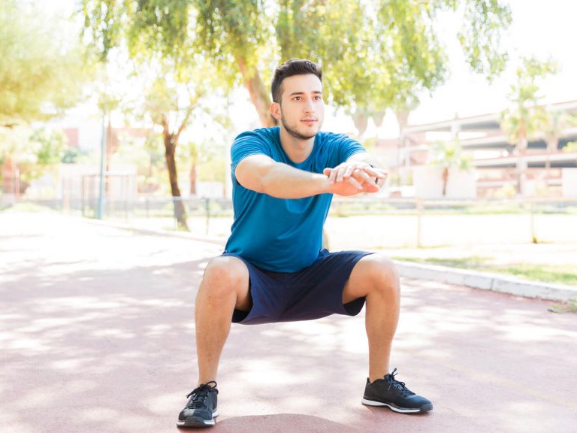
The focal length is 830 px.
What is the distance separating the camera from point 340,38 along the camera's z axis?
47.2 feet

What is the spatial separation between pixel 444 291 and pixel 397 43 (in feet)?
20.6

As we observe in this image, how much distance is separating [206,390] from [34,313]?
4426mm

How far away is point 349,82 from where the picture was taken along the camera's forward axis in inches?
602

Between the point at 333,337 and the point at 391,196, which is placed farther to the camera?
the point at 391,196

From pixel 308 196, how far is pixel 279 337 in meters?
2.82

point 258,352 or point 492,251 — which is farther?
point 492,251

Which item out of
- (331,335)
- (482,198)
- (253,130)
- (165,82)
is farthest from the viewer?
(482,198)

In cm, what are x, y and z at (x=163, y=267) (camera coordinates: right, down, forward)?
(-192, 79, 1276)

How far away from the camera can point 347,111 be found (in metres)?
16.6

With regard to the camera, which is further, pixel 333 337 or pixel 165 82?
pixel 165 82

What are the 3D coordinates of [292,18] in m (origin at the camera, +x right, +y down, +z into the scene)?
(0.07, -3.27, 13.65)

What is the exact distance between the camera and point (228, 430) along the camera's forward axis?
380 centimetres

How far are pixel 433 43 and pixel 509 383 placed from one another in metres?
10.7

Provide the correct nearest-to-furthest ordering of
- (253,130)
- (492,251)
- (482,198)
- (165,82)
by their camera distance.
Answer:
(253,130) < (492,251) < (165,82) < (482,198)

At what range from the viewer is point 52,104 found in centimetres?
2768

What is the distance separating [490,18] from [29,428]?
489 inches

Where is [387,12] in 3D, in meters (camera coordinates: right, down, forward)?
(1.67, -3.45, 13.95)

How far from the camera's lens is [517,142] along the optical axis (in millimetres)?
71685

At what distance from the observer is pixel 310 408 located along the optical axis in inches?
165

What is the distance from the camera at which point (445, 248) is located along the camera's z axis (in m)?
16.7

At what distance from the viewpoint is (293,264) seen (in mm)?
4149

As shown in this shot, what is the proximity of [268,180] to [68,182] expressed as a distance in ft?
142
